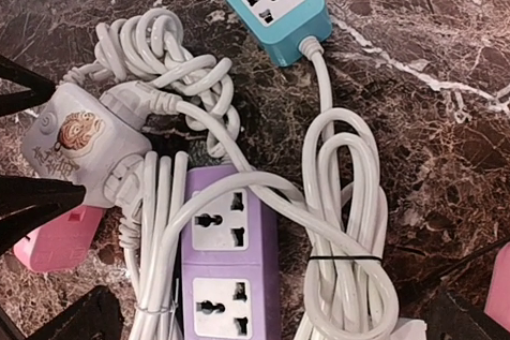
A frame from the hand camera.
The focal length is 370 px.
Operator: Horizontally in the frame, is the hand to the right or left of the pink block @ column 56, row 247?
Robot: Right.
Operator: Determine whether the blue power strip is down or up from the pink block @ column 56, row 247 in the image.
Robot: Up.
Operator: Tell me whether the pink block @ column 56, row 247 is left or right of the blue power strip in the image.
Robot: Left.
